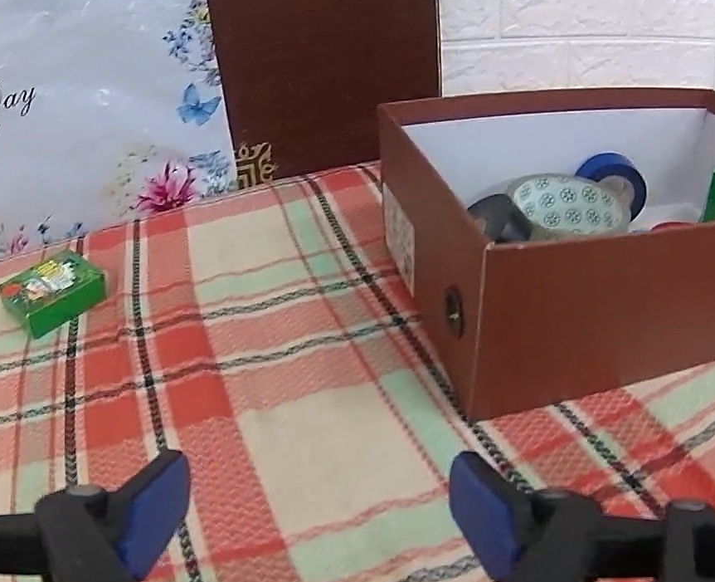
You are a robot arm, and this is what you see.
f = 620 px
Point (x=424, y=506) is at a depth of 26.1 centimeters.
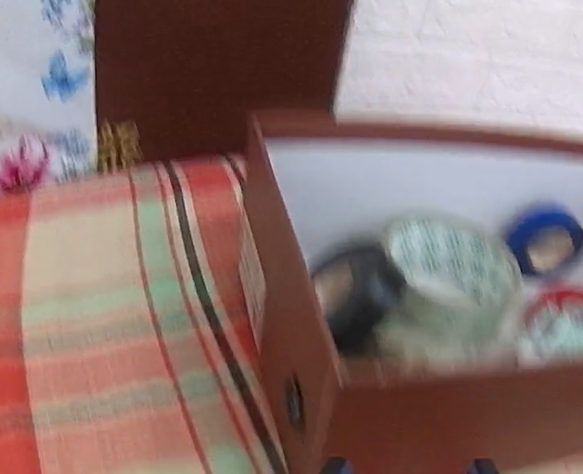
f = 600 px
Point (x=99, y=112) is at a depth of 44.2 centimeters.
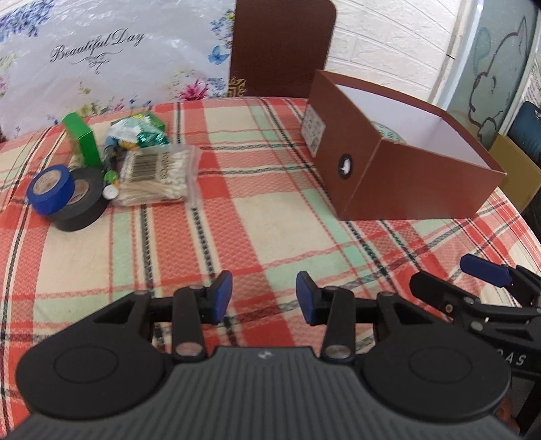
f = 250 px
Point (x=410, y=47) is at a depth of 48.5 centimeters.
